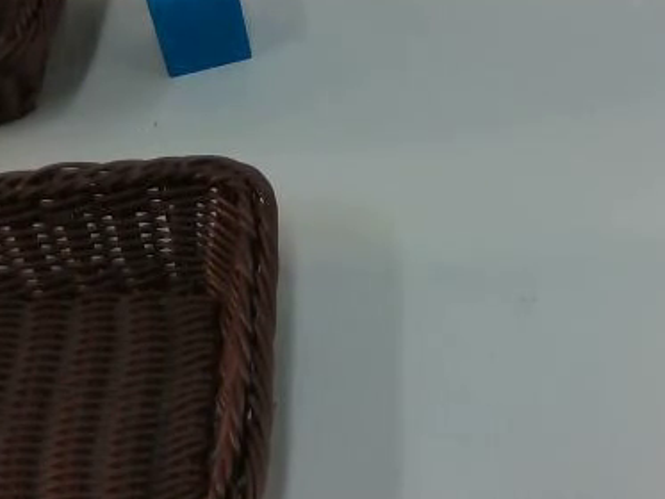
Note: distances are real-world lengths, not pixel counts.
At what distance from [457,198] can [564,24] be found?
147mm

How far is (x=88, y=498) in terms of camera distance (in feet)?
1.432

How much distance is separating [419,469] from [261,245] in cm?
11.2

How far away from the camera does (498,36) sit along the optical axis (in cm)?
61.7

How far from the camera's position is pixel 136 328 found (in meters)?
0.492

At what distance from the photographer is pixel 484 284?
19.64 inches

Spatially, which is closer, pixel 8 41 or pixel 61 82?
pixel 8 41

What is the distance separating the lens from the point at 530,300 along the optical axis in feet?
1.605

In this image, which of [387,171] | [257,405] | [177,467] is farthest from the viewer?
[387,171]

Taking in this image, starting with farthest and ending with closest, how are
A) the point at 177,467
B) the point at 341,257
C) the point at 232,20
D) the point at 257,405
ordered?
the point at 232,20
the point at 341,257
the point at 177,467
the point at 257,405

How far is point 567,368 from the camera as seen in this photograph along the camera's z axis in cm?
46.2

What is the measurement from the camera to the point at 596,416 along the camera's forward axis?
1.457 feet

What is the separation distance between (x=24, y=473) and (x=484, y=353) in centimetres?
19.9

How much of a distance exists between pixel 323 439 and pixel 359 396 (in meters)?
0.025

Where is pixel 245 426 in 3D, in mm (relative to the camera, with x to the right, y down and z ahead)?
(-32, 64, 392)

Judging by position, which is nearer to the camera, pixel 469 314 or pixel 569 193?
pixel 469 314

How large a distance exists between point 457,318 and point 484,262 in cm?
3.5

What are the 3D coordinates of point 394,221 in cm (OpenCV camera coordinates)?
(3.1, -1.4, 53.2)

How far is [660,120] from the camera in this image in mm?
556

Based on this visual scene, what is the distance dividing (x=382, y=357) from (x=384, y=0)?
263 mm

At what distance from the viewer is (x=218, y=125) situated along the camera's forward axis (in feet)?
1.953

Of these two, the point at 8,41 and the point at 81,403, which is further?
the point at 8,41

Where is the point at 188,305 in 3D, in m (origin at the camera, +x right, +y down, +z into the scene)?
(-0.066, 0.026, 0.496)
